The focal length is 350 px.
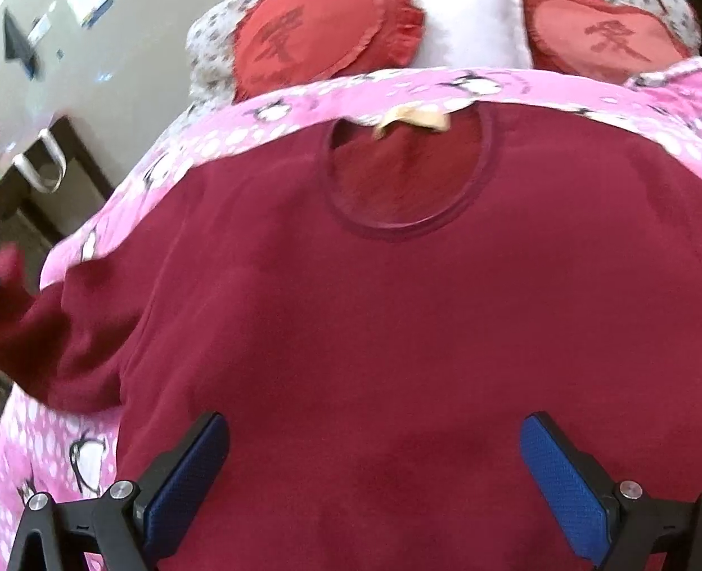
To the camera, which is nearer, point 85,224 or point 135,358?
point 135,358

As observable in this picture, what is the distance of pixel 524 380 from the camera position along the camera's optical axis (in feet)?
0.37

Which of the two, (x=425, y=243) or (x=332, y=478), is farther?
(x=425, y=243)

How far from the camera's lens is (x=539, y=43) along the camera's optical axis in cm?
48.5

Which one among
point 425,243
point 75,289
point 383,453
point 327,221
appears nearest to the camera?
point 383,453

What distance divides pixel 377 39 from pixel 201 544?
2.046ft

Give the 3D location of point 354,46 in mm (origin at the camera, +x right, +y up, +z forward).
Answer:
(-1, 384, 462)

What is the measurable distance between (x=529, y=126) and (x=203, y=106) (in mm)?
862

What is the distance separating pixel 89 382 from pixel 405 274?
0.771 ft

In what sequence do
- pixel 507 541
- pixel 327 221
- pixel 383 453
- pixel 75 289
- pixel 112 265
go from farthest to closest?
pixel 112 265, pixel 75 289, pixel 327 221, pixel 383 453, pixel 507 541

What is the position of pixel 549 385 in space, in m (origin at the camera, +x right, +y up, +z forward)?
(0.072, -0.035, 0.107)

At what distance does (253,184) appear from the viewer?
207mm

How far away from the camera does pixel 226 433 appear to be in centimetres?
10.2

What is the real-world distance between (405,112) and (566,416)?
186mm

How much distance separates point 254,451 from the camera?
14.0cm

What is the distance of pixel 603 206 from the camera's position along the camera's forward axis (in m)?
0.13

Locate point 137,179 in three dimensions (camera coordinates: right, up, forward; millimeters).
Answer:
(-233, 120, 316)

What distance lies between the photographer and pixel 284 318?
164mm

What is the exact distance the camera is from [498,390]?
114 millimetres

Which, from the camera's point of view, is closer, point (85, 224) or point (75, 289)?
point (75, 289)

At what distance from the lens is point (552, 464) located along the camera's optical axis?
0.08 m

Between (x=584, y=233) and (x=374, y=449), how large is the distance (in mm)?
129

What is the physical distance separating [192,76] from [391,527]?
100.4 centimetres
